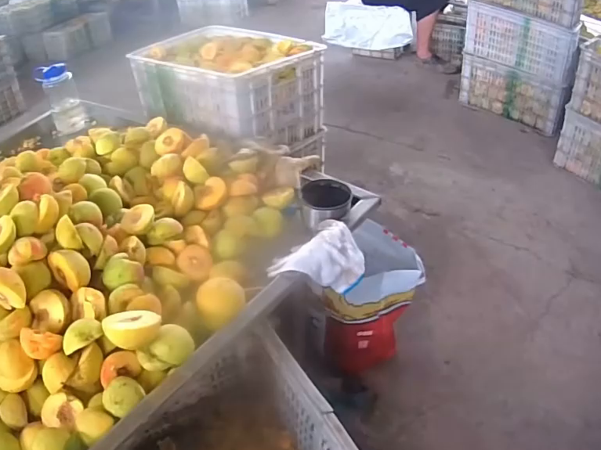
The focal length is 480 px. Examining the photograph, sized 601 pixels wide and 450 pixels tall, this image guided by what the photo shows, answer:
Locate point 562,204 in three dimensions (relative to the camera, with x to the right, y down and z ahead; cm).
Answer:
(115.6, -13.7, 190.9)

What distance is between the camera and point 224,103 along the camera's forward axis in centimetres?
122.7

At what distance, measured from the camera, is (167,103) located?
4.822 feet

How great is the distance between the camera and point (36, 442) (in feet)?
1.573

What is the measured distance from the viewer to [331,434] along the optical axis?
75.0cm

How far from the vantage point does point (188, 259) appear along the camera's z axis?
0.798 meters

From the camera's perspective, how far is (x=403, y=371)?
47.80 inches

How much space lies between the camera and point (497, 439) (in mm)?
1006

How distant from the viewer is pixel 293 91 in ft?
4.546

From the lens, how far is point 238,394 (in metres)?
1.067
